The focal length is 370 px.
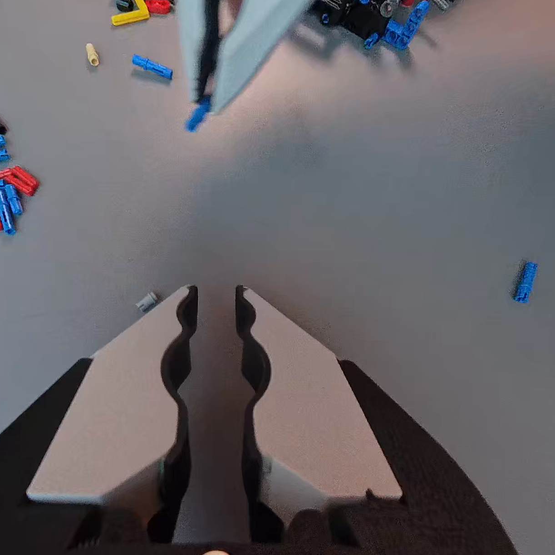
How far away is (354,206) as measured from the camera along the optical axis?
0.217 m

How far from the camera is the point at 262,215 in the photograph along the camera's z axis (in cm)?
20.3

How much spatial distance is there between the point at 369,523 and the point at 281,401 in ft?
0.097

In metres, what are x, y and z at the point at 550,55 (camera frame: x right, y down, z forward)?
(0.174, -0.142, 0.297)

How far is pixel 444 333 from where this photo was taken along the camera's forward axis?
0.196 meters

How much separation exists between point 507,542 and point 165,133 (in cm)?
22.0

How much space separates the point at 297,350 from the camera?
9.9cm

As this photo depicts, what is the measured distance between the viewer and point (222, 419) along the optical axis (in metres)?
0.155

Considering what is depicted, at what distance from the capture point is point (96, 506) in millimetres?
54

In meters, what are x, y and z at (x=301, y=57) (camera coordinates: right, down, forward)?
(0.011, -0.135, 0.255)

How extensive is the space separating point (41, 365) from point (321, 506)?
14.3 cm

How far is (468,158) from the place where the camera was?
24.7cm

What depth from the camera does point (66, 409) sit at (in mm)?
70

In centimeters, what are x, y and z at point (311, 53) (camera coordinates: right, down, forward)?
(1.7, -13.8, 25.9)

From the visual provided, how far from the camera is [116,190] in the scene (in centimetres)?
19.1
